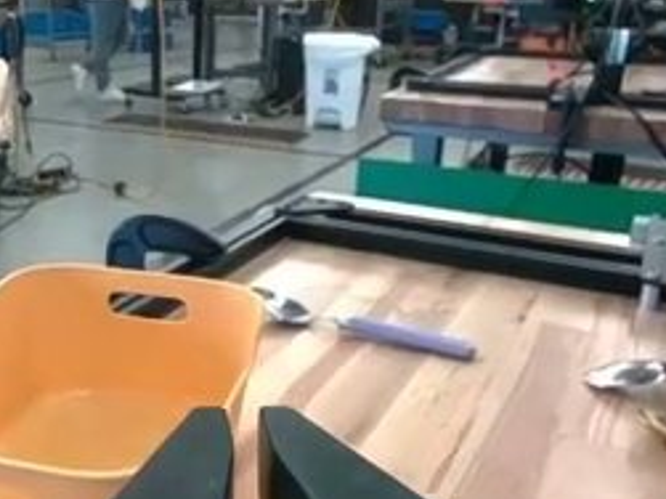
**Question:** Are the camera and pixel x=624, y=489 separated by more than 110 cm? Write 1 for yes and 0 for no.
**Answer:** 0

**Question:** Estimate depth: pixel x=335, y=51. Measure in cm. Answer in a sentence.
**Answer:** Pixel x=335, y=51 lies at roughly 537.4 cm from the camera.

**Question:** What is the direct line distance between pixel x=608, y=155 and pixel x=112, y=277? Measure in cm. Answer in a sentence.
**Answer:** Pixel x=608, y=155 and pixel x=112, y=277 are 149.4 cm apart.

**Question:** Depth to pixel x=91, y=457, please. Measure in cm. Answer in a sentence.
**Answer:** The scene depth at pixel x=91, y=457 is 42.8 cm.

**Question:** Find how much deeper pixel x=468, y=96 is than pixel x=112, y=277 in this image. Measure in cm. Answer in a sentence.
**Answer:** With pixel x=112, y=277 set to zero depth, pixel x=468, y=96 sits at 136.0 cm.

